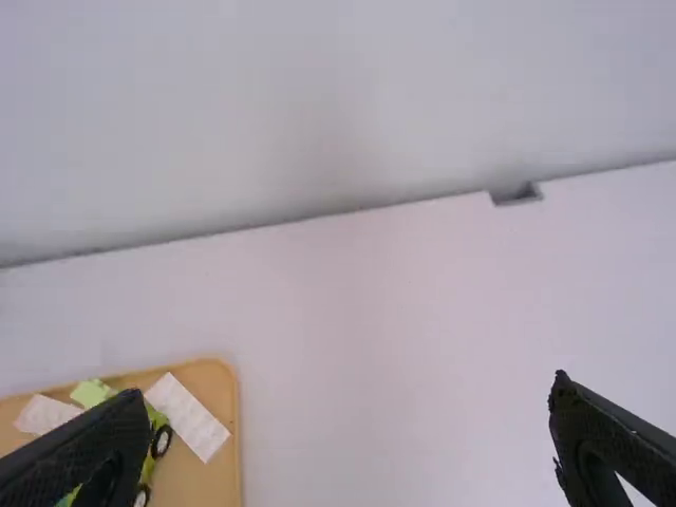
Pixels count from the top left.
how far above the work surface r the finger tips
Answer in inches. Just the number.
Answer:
11.9
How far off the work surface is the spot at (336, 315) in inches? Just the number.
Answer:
0.0
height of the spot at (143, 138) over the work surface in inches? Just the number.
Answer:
5.4
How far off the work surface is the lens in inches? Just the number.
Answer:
15.7
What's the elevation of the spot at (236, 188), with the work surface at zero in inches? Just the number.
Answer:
1.9
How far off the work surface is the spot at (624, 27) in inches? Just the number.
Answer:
7.2
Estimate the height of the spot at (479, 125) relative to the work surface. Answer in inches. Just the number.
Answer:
3.5
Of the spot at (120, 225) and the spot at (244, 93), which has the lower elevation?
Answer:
spot at (120, 225)
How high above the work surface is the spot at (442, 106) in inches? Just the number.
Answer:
4.7
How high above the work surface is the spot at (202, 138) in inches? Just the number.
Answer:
5.0
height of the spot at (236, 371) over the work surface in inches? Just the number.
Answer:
0.0
